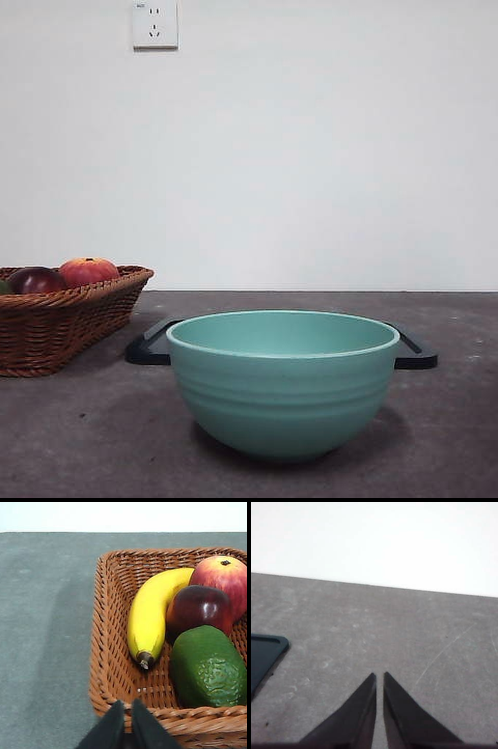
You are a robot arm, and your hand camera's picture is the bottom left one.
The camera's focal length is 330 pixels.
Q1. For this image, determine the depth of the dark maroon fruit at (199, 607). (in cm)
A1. 30.0 cm from the camera.

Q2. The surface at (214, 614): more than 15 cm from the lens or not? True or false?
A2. True

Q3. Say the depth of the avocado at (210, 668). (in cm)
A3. Its depth is about 23.5 cm.

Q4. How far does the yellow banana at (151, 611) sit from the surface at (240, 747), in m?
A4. 0.145 m or so.

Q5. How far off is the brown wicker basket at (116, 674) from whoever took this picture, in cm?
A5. Around 25.2 cm.

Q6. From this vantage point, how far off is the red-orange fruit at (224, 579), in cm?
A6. The camera is 33.5 cm from the red-orange fruit at (224, 579).

